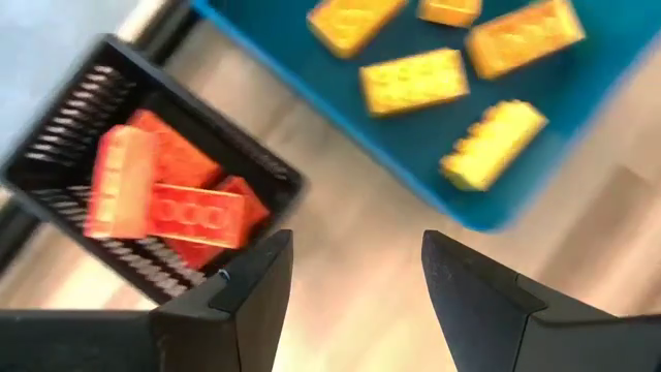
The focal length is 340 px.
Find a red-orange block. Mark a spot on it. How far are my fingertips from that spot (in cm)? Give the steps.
Where the fingertips would meet: at (363, 247), depth ≈ 11.0 cm
Red-orange block: at (198, 216), depth ≈ 20.3 cm
Ahead = object depth - fingertip depth = 20.3 - 11.0 = 9.3 cm
Right of the fingertips ≈ -9.2 cm
Down from the fingertips ≈ -0.3 cm
Total distance = √(ahead² + right² + down²) = √(9.3² + (-9.2)² + (-0.3)²) = 13.1 cm
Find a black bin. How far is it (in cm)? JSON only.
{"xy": [118, 86], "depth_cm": 22.4}
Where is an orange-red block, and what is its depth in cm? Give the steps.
Position in the image: (122, 177)
Opposite edges: (114, 236), (131, 127)
Size in pixels = √((131 - 114)² + (236 - 127)²) = 110 px
Physical size ≈ 6.3 cm
Distance = focal length · physical size / size in pixels = 340 · 6.3 / 110 = 19.5 cm
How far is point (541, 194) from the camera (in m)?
0.25
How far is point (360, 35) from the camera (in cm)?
23.0
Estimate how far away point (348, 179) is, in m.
0.25
